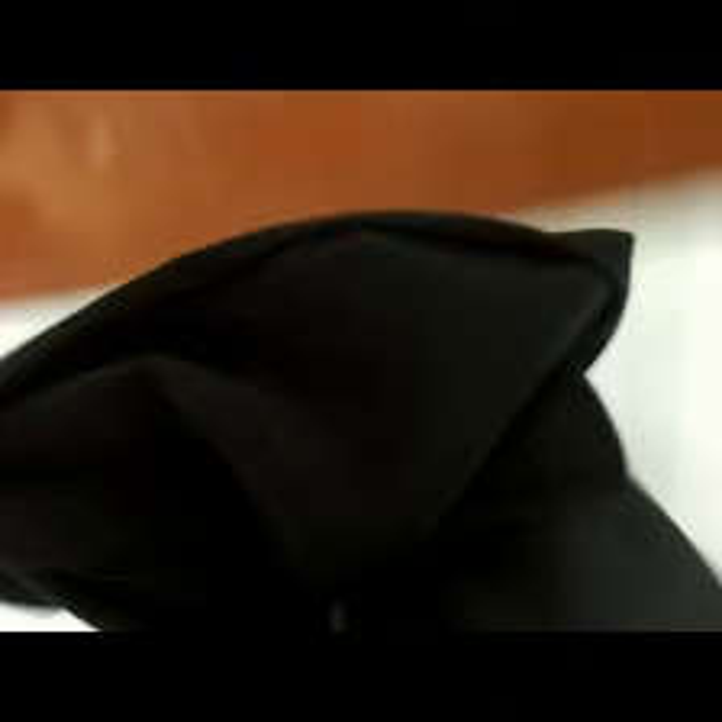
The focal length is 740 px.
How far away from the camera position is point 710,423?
0.457 m
